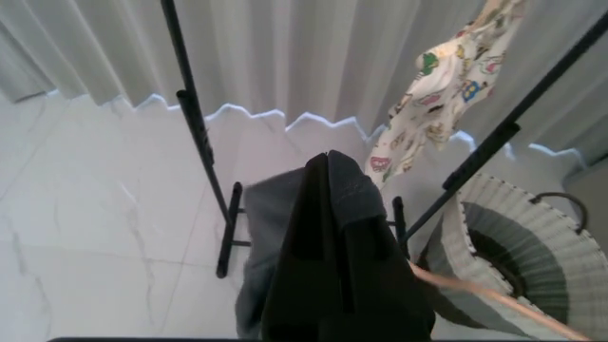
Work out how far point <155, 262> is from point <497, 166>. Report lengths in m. Approx. 1.614 meters.
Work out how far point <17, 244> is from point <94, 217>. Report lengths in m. Approx. 0.270 meters.
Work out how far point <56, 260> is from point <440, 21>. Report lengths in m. Approx. 1.650 meters.
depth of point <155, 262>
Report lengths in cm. Approx. 116.4 centimeters.
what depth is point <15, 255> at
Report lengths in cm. Approx. 113.2 centimeters.
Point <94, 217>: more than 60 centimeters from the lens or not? Yes.
